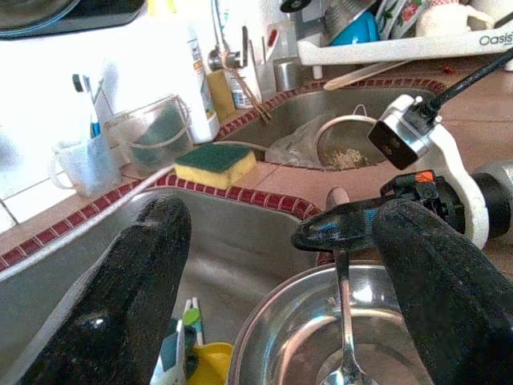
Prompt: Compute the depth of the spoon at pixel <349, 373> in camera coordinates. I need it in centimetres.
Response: 18.8 centimetres

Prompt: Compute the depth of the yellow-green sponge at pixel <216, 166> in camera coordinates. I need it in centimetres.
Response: 41.3 centimetres

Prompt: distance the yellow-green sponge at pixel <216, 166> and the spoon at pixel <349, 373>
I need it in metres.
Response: 0.285 metres

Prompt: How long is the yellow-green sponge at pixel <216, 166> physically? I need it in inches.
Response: 4.2 inches

